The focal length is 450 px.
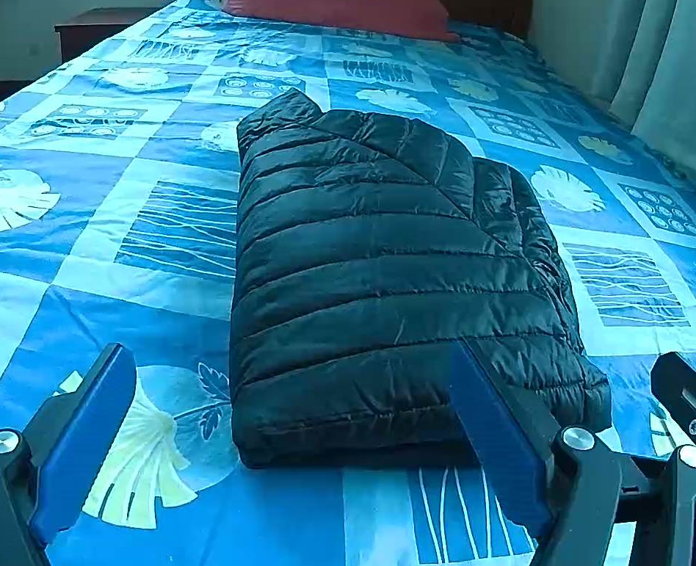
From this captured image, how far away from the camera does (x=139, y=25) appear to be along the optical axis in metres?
1.008

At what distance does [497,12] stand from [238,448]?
6.323 ft

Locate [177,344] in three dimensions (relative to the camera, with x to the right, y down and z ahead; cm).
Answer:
(-13.2, 5.1, 33.3)

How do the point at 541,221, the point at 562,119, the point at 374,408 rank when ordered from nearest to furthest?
the point at 374,408 < the point at 541,221 < the point at 562,119

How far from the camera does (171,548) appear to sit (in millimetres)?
222

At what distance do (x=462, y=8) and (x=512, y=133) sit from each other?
3.787 feet

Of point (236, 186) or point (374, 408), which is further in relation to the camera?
point (236, 186)

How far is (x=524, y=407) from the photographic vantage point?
90 mm

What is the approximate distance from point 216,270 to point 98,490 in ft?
0.730

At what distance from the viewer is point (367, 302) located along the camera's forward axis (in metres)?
0.292

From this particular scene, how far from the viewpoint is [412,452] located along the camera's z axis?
287 mm

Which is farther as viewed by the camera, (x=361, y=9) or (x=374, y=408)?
(x=361, y=9)

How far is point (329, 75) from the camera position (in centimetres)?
85.4

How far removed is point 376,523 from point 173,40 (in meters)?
1.088

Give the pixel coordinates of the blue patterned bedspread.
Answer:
(6,295)

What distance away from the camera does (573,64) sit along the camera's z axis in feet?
4.201

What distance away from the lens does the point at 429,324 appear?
279mm

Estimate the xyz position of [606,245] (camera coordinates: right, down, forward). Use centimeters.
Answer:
(36.4, -4.0, 55.6)
